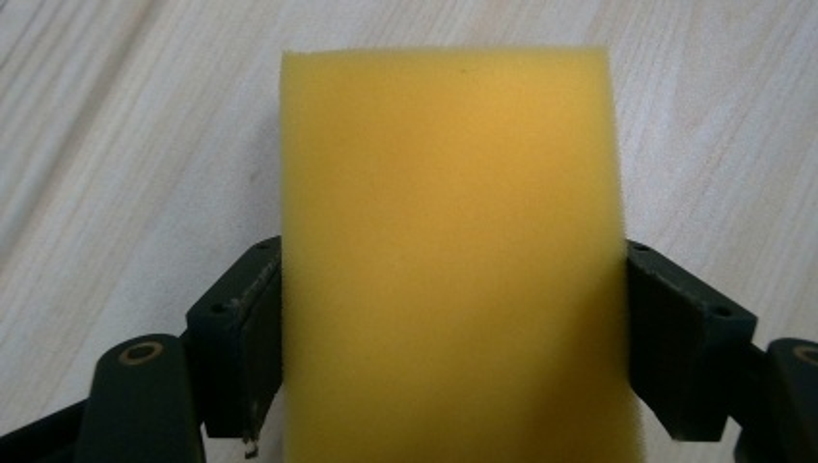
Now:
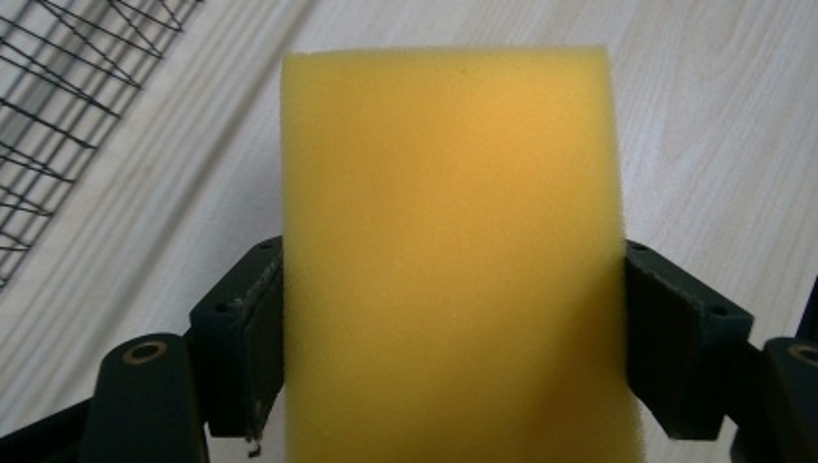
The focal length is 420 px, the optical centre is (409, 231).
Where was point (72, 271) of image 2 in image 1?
out of view
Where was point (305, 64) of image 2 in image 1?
moved
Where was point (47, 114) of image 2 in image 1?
out of view
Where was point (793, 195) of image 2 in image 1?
out of view
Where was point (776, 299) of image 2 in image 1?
out of view
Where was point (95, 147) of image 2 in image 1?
out of view
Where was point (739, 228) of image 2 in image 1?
[777, 216]
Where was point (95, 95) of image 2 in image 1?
out of view
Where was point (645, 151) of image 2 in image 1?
[651, 118]
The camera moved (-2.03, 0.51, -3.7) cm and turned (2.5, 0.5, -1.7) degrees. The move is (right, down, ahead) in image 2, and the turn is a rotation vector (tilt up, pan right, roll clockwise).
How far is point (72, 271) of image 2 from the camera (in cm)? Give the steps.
Match in image 1: out of view, so can't triangulate
Depth ≈ 14.2 cm
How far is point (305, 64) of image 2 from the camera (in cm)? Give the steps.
Match in image 1: it moved, so can't triangulate
Depth ≈ 8.0 cm
